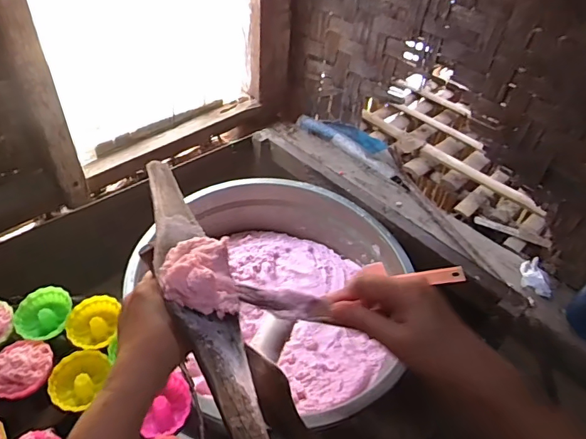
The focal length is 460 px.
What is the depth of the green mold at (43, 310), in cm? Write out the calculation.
Edge pixels: (14, 311), (70, 311)
Real span ≈ 6.6 cm
Apparent span = 70 - 14 = 56 px
Distance from the camera = focal length × real span / apparent span = 460 × 6.6 / 56 = 54.2 cm
